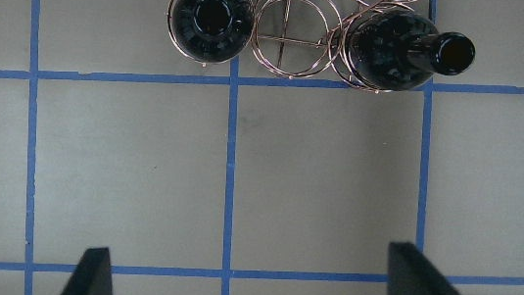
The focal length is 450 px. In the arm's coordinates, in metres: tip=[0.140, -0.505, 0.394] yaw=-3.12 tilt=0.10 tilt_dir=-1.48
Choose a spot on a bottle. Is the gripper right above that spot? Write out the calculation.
Bottle: at (397, 48)
Spot straight below the gripper: (226, 136)
Gap right in the picture: about 0.139 m
Gap up in the picture: about 0.089 m
Picture right, in the arm's axes = (cos(yaw), sin(yaw)) = (cos(-3.12), sin(-3.12)) = (-1.000, -0.022)
Picture up, in the arm's axes = (-sin(yaw), cos(yaw)) = (0.022, -1.000)
Move = gap right * picture right + gap up * picture up = 0.139 * (-1.000, -0.022) + 0.089 * (0.022, -1.000) = (-0.137, -0.092) m
New position = tip + move = (0.140, -0.505) + (-0.137, -0.092) = (0.003, -0.597) m
Distance to move = sqrt((-0.137)^2 + (-0.092)^2) = 0.165 m
Lined up (within 0.02 m)? 0.165 >= 0.02, so no
